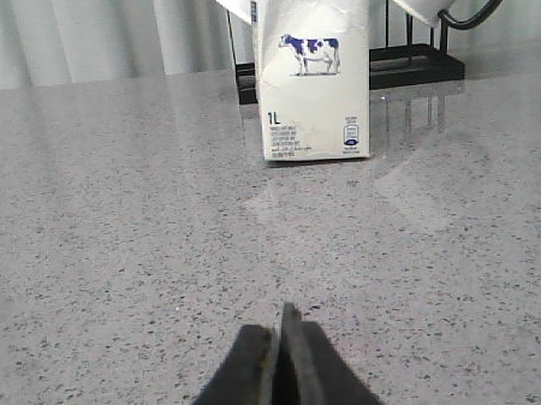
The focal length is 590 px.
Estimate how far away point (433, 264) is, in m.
0.283
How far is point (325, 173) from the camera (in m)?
0.405
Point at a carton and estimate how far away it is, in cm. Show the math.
Pixel: (308, 9)
Endpoints: (255, 63), (368, 63)
Apparent size = 368 - 255 = 113 px
Actual size ~ 7.4 cm
Depth = focal length * actual size / apparent size = 590 * 7.4 / 113 = 38.6 cm
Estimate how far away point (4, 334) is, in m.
0.266
